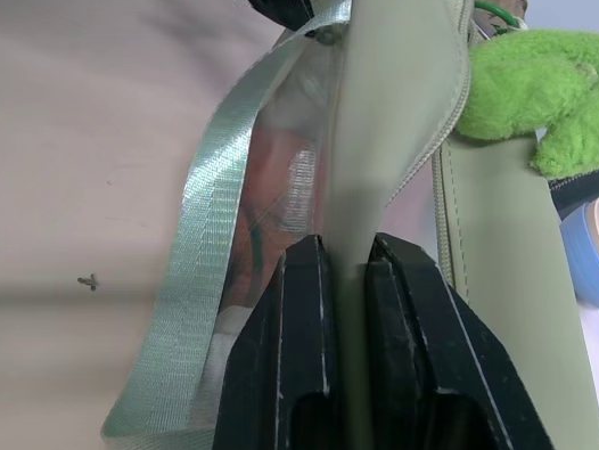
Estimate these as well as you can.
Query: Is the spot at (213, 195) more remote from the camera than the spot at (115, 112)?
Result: no
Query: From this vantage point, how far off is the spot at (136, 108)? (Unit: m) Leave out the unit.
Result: 0.248
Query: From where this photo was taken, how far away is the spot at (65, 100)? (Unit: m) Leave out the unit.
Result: 0.225
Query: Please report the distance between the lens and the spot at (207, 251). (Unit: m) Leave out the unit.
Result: 0.114
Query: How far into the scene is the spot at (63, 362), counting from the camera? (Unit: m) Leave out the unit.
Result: 0.176
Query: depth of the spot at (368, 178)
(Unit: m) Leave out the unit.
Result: 0.092
